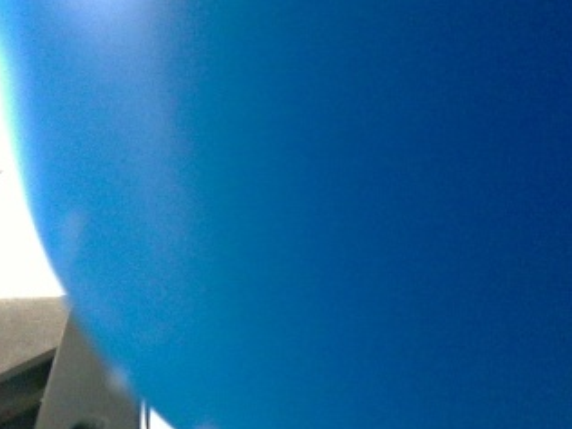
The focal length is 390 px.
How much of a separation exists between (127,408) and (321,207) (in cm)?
4.4

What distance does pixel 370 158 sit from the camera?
1.69 inches

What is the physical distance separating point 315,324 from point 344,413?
1.4 centimetres

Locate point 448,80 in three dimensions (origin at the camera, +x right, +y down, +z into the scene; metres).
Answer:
(0.016, -0.013, 0.040)

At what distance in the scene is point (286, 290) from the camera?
4.9cm

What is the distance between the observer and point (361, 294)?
4.7cm

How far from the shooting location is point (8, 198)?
3.106 feet

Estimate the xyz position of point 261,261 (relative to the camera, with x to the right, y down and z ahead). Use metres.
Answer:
(-0.003, 0.006, 0.048)

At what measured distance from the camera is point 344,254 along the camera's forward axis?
0.152 feet

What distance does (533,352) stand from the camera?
0.152ft

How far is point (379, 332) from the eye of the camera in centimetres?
4.8

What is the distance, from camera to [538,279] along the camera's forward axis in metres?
0.044

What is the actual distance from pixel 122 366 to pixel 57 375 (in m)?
0.011

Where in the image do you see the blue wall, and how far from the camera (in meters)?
[333, 216], 0.045 meters

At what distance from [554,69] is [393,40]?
15mm
